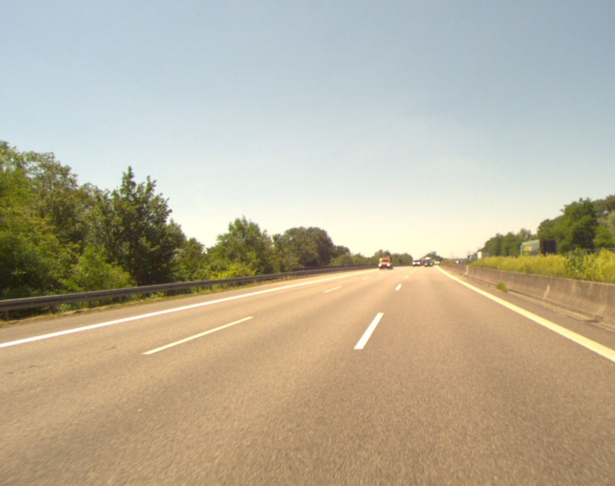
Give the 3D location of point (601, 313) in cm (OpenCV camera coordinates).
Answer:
(681, 162, 1065)

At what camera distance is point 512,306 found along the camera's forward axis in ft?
50.7

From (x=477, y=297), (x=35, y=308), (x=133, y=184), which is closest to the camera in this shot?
(x=35, y=308)

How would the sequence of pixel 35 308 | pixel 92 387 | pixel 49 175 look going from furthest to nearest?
pixel 49 175
pixel 35 308
pixel 92 387

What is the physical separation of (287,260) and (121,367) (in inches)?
2147

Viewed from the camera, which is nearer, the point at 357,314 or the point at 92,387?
the point at 92,387

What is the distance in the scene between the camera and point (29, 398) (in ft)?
24.2

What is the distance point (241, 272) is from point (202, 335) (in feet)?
102

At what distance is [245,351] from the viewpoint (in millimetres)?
10121

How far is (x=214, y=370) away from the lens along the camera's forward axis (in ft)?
27.3

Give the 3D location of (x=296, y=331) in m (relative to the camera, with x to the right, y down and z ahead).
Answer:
(-0.12, 2.15, 12.54)

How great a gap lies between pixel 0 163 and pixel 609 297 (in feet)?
69.7

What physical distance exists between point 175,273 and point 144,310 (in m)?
18.2

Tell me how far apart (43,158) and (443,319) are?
5704 centimetres

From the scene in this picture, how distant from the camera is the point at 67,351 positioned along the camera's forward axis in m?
11.5

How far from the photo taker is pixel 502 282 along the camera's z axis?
2514 cm

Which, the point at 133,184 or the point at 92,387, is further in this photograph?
the point at 133,184

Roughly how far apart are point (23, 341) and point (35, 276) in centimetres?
1058

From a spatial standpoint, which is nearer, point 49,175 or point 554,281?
point 554,281

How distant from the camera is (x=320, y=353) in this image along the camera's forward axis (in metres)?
9.33

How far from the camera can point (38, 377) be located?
28.9 feet

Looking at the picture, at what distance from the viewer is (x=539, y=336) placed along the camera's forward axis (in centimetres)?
950

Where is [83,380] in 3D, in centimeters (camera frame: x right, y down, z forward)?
(-319, 208, 827)
